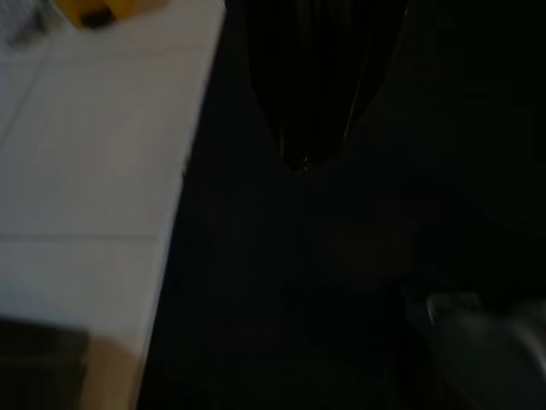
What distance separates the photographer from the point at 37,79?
0.761 meters

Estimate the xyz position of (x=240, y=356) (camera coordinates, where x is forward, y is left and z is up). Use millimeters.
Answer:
(421, 42, -182)

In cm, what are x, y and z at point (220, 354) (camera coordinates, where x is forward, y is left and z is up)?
(42.7, 6.8, -18.1)

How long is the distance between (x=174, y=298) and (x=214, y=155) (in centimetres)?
23.4

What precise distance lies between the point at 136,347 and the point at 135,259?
0.122 metres

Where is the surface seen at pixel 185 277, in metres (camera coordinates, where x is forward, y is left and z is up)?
(0.479, 0.125, -0.094)

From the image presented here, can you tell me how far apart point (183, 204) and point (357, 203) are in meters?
0.264

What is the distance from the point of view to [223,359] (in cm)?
42.4

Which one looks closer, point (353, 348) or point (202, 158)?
point (353, 348)

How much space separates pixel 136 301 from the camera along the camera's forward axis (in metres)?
0.466

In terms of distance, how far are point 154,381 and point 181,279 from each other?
0.436ft

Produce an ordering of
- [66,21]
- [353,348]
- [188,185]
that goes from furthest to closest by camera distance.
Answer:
[66,21] > [188,185] > [353,348]

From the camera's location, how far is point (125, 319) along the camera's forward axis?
460 millimetres

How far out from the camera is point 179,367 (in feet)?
1.417

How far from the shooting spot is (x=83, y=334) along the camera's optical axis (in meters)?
0.460

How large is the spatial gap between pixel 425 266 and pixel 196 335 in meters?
0.306

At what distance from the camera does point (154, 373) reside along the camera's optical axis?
0.437 m

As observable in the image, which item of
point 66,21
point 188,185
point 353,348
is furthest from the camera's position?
point 66,21

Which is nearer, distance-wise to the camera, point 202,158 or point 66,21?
point 202,158

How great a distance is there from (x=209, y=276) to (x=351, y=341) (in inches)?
8.07

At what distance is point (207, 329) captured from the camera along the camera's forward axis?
443 mm

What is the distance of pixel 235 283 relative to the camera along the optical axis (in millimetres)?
459
